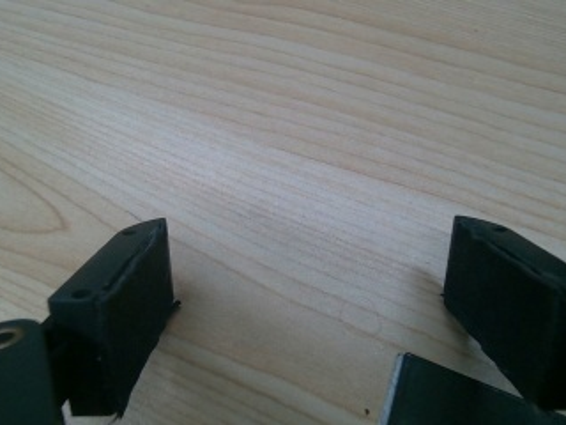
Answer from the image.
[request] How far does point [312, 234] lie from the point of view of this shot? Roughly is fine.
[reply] Somewhere near 12 cm.
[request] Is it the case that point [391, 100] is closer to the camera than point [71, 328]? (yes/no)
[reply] No
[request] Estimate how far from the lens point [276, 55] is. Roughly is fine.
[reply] Its depth is about 16 cm.
